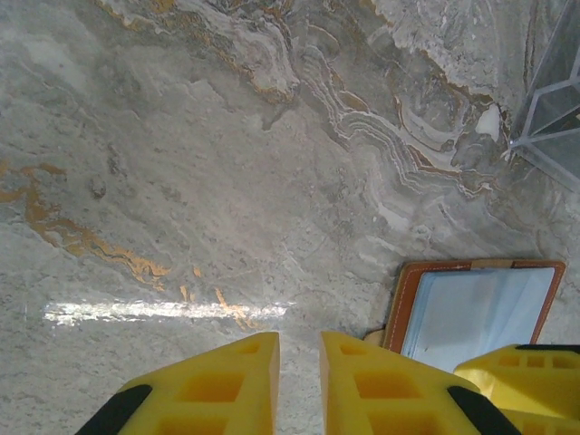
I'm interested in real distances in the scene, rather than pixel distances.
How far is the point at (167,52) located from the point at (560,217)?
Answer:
I'd say 28.6 cm.
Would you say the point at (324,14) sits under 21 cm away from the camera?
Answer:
Yes
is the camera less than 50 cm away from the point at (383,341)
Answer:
Yes
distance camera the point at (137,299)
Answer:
Its depth is about 13.3 cm.
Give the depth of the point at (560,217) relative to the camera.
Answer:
The camera is 26.2 cm from the point at (560,217).
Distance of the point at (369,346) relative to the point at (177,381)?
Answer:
Just about 4.1 cm.
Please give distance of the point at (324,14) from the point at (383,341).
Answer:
~16.6 cm
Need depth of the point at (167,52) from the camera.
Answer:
It's 11.5 cm away.
